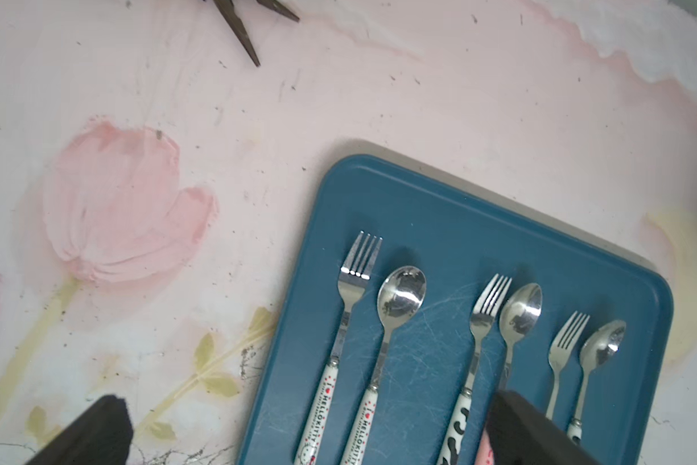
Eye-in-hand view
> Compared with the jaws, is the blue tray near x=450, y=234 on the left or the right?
right
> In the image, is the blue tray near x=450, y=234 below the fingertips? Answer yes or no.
No
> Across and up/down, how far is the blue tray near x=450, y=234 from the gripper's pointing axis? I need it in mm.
right 118, down 82
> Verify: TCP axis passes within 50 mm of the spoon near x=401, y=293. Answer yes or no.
No
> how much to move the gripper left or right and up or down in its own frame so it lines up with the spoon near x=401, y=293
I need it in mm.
right 70, down 105
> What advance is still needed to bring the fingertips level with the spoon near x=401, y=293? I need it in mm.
170
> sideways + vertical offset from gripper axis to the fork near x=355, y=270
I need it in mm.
right 36, down 92
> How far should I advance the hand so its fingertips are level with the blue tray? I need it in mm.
214
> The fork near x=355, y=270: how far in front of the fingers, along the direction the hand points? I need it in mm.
181
